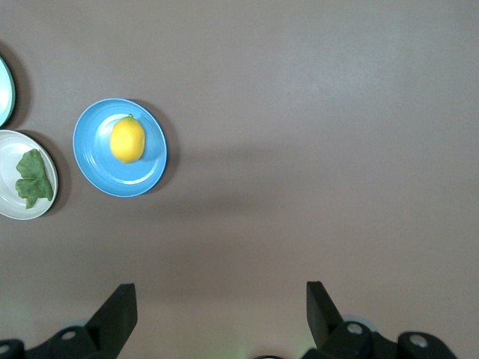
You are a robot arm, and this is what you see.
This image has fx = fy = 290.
distance from camera to the blue plate seen at (117,179)? The depth at the blue plate seen at (117,179) is 610 millimetres.
Could you tell me the width of the lemon? The span of the lemon from edge to edge is 65 millimetres.
